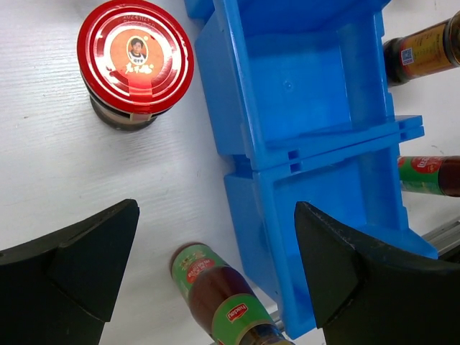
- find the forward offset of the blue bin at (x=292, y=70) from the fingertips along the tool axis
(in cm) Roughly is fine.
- Approximately 25 cm.
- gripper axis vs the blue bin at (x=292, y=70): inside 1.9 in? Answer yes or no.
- No.
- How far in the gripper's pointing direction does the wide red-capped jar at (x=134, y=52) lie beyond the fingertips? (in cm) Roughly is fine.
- Approximately 7 cm.
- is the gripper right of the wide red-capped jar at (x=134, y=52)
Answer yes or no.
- Yes.
